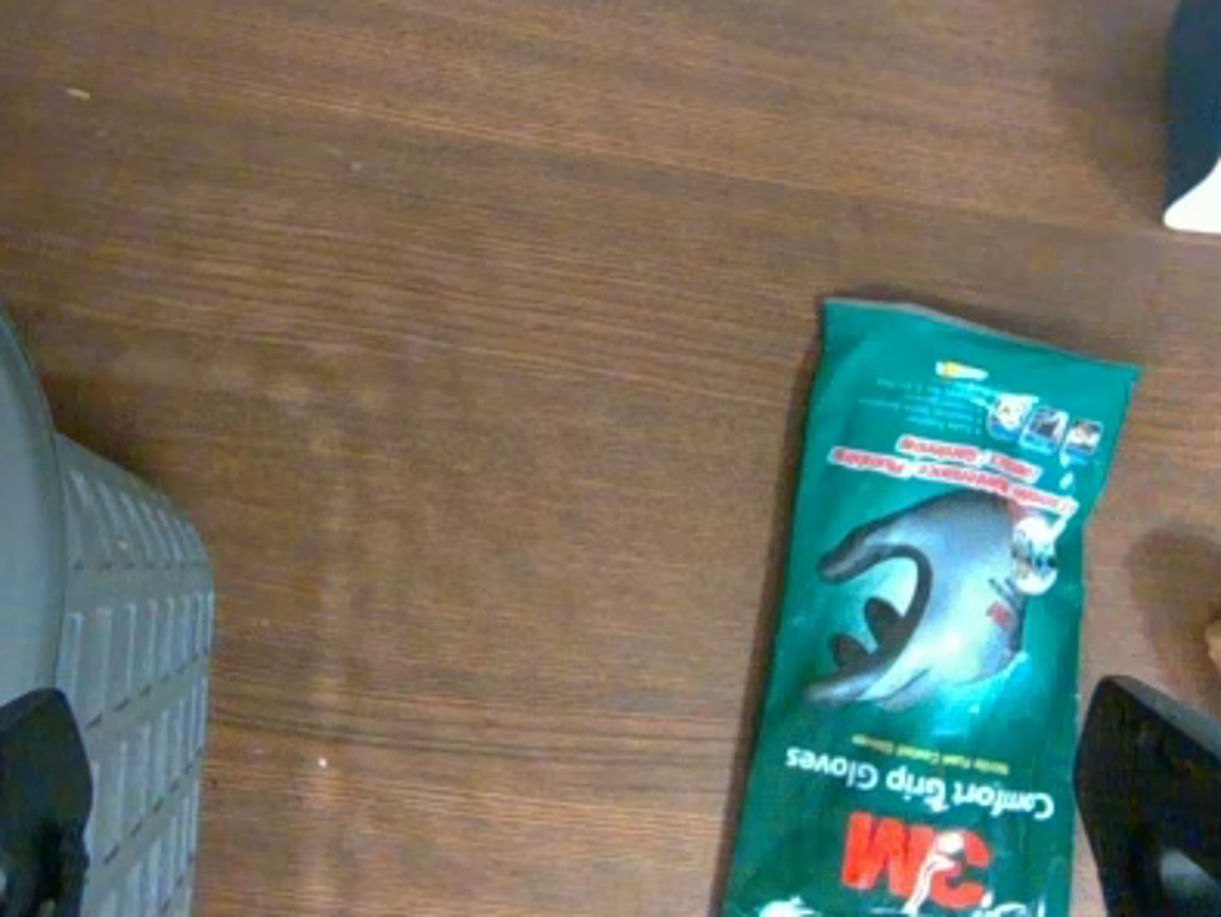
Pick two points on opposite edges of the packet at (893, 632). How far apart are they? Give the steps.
True span: about 12.7 cm
Edge pixels: (779, 618), (1077, 657)
Span in pixels = sqrt((1077 - 779)^2 + (657 - 618)^2) = 301 px
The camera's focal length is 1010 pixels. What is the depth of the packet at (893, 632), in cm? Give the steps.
Depth = focal length * true span / span in pixels = 1010 * 12.7 / 301 = 42.6 cm
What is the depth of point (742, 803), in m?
0.42
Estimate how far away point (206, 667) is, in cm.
40.4
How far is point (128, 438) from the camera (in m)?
0.43
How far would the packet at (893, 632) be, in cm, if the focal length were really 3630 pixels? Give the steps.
Depth = focal length * true span / span in pixels = 3630 * 12.7 / 301 = 153.2 cm
